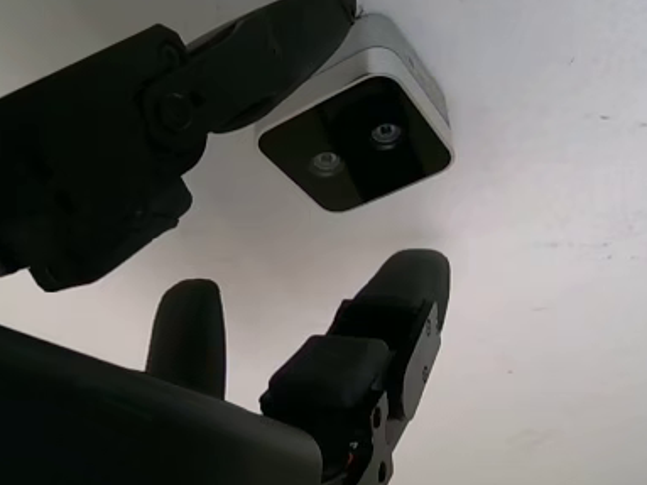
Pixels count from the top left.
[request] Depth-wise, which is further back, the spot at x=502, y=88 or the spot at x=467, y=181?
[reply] the spot at x=467, y=181
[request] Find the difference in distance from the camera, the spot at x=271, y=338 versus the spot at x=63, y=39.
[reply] approx. 14.0 cm
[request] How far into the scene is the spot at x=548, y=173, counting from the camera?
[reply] approx. 22.2 cm
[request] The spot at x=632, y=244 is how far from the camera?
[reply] approx. 25.6 cm
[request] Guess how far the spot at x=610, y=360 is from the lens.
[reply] approx. 33.8 cm
